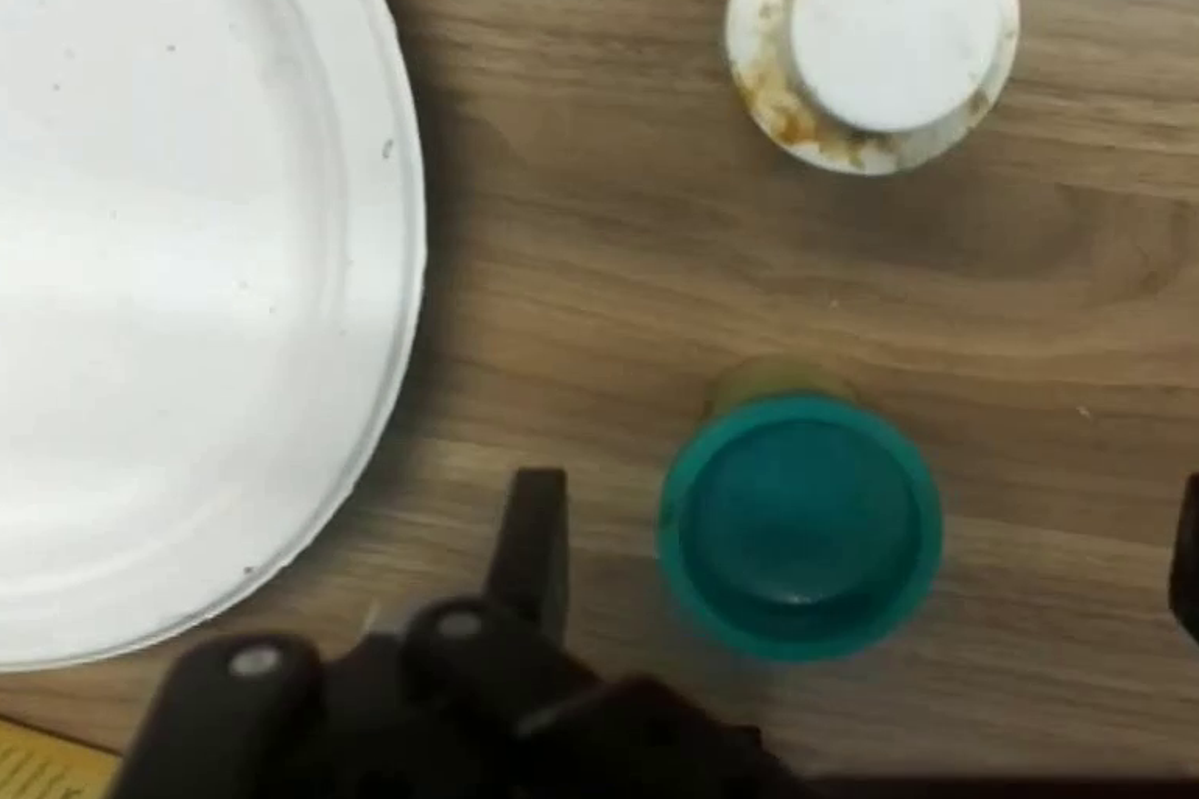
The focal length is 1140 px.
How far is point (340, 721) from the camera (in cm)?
10.8
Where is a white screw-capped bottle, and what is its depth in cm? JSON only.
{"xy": [897, 21], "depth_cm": 14.1}
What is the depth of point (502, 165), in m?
0.24
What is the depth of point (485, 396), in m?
0.26
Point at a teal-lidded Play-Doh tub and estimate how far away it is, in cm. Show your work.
Location: (802, 527)
Endpoints: (657, 547), (941, 506)
Size in pixels = sqrt((941 - 657)^2 + (547 - 506)^2) = 287 px
Real size: about 5.0 cm
Distance = focal length * real size / size in pixels = 1140 * 5.0 / 287 = 19.9 cm
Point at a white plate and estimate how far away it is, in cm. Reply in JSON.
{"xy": [50, 254], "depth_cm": 25.1}
